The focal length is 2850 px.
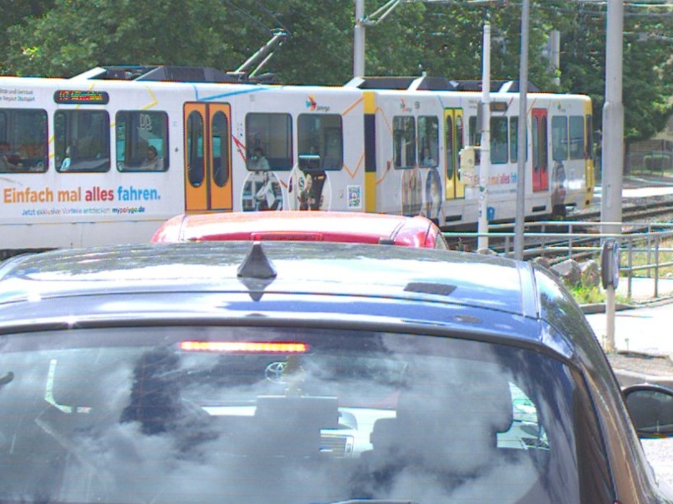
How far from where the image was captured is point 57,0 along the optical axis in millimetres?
78163

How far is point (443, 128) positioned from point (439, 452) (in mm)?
56065

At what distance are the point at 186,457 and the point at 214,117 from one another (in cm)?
4815

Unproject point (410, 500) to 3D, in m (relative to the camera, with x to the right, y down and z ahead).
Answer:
(0.13, 0.43, 5.01)

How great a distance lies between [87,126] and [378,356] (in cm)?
4638

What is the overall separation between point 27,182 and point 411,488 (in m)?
44.8

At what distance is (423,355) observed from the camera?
4605 millimetres

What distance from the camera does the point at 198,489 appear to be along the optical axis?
5.04m

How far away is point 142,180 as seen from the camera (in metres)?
52.0

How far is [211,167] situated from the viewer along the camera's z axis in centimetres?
5367

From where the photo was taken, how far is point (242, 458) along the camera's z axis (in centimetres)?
503

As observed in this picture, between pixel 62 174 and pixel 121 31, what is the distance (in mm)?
21884

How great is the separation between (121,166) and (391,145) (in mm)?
8163

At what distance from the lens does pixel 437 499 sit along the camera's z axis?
4915mm

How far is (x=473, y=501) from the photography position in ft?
16.3

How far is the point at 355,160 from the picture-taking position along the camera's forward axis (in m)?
58.1

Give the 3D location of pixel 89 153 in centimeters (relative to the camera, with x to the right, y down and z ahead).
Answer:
(-441, -175, 5086)

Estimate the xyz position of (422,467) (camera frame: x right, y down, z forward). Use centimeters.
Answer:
(15, 37, 492)
